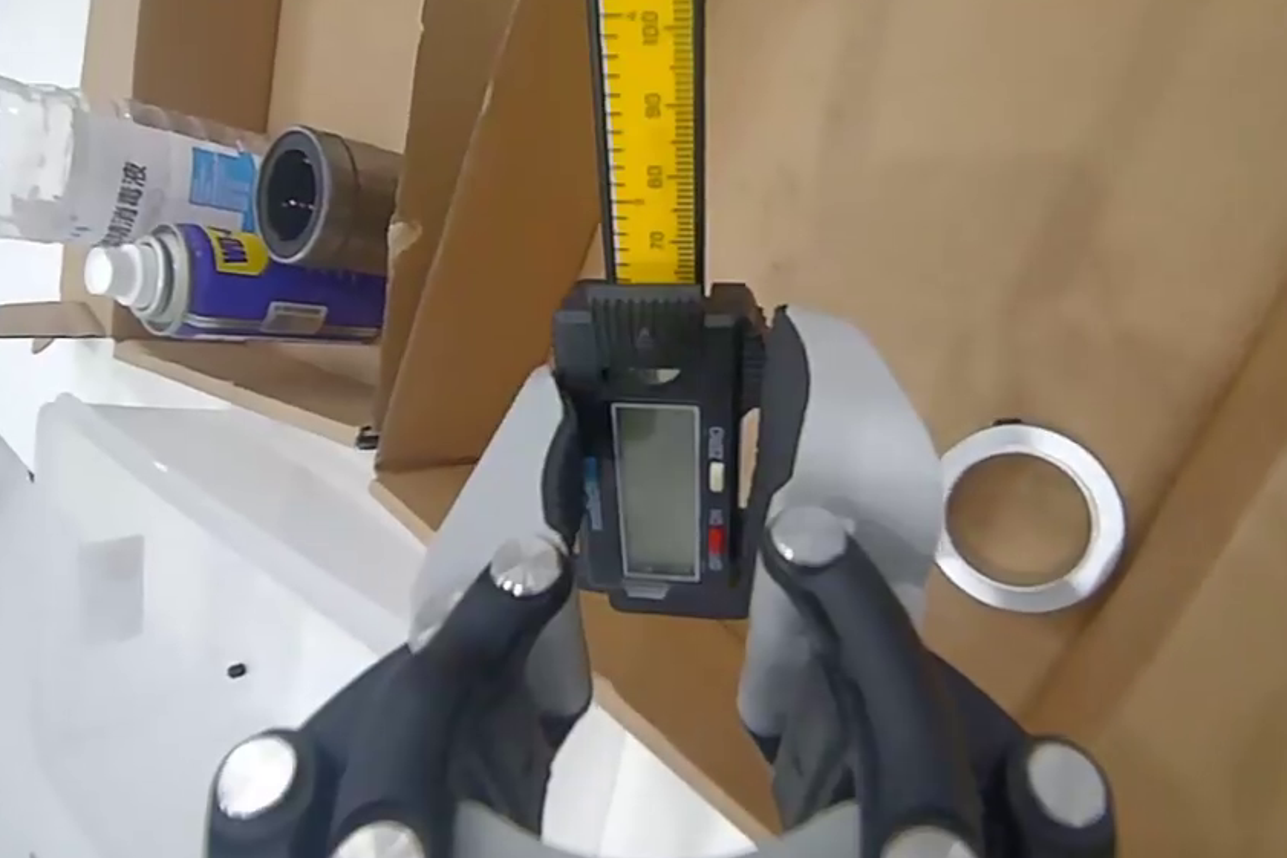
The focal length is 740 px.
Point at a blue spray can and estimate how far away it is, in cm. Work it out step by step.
Pixel: (192, 282)
Edge pixels: (234, 339), (235, 233)
Size in pixels = √((235 − 234)² + (339 − 233)²) = 106 px
Actual size ≈ 4.1 cm
Distance from the camera = focal length × actual size / size in pixels = 740 × 4.1 / 106 = 28.6 cm
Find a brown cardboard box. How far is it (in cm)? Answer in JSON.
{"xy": [1185, 51], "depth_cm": 17.8}
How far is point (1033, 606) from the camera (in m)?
0.189
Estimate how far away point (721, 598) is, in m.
0.127
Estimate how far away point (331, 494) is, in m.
0.274
